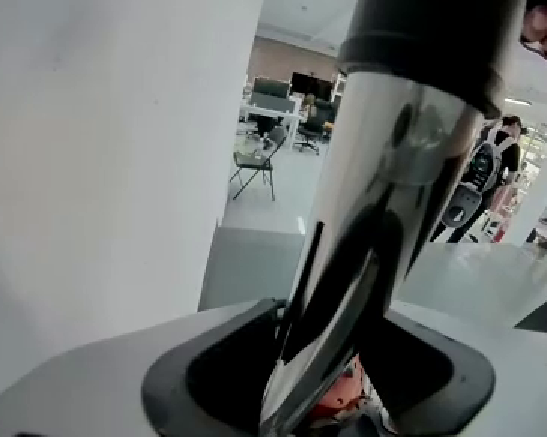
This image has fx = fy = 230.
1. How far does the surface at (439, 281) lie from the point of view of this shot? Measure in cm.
Roughly 144.7 centimetres
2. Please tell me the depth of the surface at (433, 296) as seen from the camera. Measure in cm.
Roughly 132.0 centimetres
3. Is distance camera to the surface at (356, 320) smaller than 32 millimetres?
Nope
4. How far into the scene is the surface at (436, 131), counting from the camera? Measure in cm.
Roughly 4.4 centimetres
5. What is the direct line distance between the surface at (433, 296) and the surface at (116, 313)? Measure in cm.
Roughly 173.2 centimetres
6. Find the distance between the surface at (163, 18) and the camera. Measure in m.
Roughly 0.207 metres
